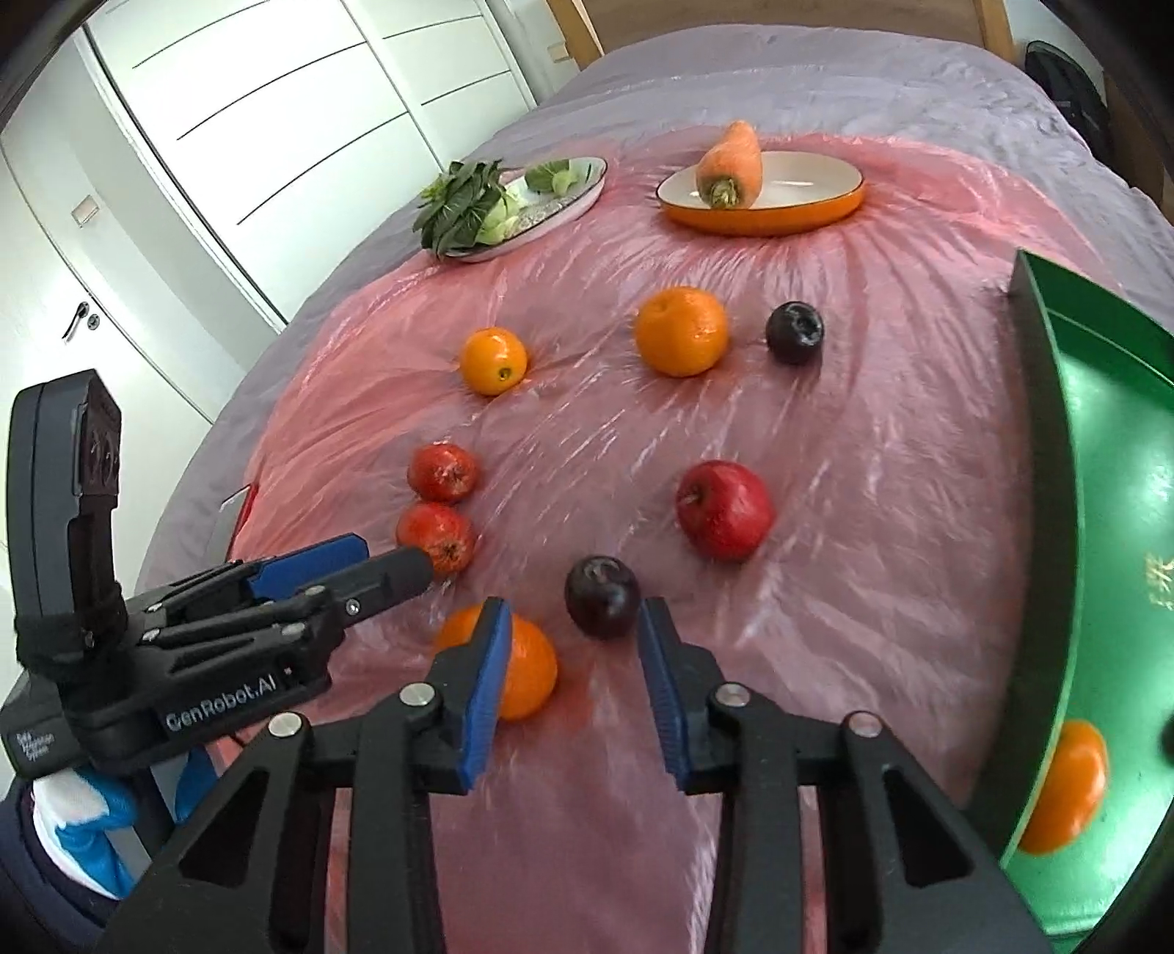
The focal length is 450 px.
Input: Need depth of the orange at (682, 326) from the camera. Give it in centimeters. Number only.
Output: 18.6
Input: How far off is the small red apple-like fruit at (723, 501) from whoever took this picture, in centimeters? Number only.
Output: 13.6
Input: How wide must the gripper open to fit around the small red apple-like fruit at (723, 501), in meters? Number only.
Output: 0.034
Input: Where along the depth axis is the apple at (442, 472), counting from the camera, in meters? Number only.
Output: 0.204
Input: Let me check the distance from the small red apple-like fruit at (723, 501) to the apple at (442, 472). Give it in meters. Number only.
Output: 0.128
